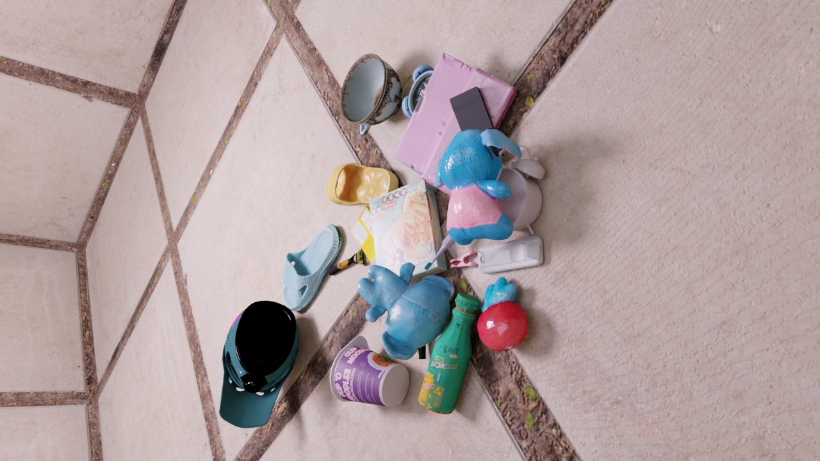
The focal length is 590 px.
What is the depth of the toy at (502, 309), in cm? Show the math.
Edge pixels: (502, 277), (502, 351)
True span ≈ 12.4 cm
Span in the image = 351 − 277 = 74 px
Depth = focal length × true span ÷ span in the image = 590 × 12.4 ÷ 74 = 98.9 cm
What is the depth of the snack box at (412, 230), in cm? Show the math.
Edge pixels: (398, 187), (413, 281)
True span ≈ 19.2 cm
Span in the image = √((413 − 398)² + (281 − 187)²) = 95 px
Depth = focal length × true span ÷ span in the image = 590 × 19.2 ÷ 95 = 119.2 cm
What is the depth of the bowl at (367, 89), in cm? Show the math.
Edge pixels: (369, 53), (369, 125)
True span ≈ 16.2 cm
Span in the image = 125 − 53 = 72 px
Depth = focal length × true span ÷ span in the image = 590 × 16.2 ÷ 72 = 132.8 cm
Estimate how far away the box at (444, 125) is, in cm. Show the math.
Edge pixels: (480, 69), (426, 181)
True span ≈ 23.6 cm
Span in the image = √((480 − 426)² + (181 − 69)²) = 124 px
Depth = focal length × true span ÷ span in the image = 590 × 23.6 ÷ 124 = 112.3 cm
